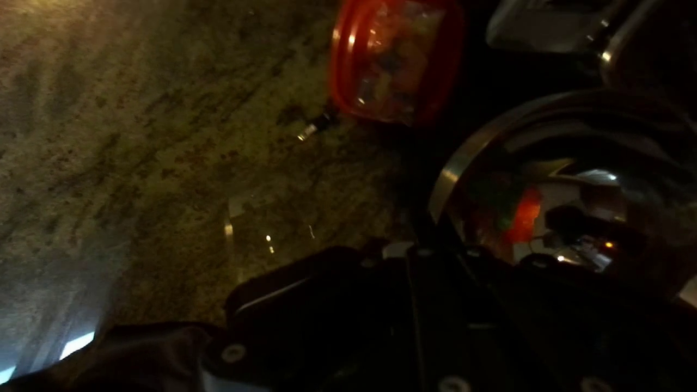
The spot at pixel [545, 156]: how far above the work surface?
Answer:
12.6 inches.
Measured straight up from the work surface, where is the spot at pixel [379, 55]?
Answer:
0.8 inches.
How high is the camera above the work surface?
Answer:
18.0 inches.
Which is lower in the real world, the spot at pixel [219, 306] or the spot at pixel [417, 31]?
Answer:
The spot at pixel [219, 306].
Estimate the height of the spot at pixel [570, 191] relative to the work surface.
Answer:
13.0 inches.
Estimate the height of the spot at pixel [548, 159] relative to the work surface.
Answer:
12.7 inches.
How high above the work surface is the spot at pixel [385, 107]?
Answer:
1.2 inches.
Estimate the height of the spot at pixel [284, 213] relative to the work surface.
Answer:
0.0 inches.
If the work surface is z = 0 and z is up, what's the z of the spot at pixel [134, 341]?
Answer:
0.9 inches.
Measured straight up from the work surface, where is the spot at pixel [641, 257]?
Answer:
14.1 inches.
